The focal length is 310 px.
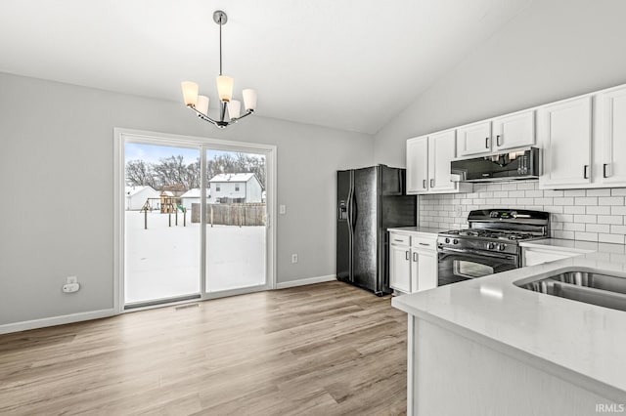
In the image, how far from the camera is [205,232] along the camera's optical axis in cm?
386

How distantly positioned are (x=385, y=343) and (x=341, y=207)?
91.9 inches

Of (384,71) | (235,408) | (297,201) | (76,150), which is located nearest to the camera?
(235,408)

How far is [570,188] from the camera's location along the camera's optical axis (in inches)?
109

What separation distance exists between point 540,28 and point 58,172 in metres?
5.11

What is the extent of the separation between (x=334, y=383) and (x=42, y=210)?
318 cm

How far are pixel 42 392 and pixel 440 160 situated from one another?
4.18 m

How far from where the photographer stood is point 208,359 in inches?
94.8

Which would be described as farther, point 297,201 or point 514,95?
point 297,201

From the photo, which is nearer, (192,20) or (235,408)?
(235,408)

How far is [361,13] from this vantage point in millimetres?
2902

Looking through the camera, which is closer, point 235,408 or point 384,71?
point 235,408

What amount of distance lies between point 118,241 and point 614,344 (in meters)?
3.86

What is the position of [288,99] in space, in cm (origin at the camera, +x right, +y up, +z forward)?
(-32, 142, 398)

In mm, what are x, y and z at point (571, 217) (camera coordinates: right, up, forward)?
(2468, -89, 2914)

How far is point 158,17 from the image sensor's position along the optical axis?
2.59 metres

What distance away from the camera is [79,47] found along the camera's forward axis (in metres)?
2.77

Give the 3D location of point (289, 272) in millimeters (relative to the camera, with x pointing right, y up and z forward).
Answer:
(-346, -940, 4414)

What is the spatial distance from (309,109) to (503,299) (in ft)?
12.3

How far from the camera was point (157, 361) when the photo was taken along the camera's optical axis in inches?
93.7

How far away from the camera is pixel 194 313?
11.1 ft

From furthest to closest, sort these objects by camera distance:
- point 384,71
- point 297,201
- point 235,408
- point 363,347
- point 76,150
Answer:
point 297,201 → point 384,71 → point 76,150 → point 363,347 → point 235,408

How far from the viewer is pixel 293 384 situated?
6.86 feet
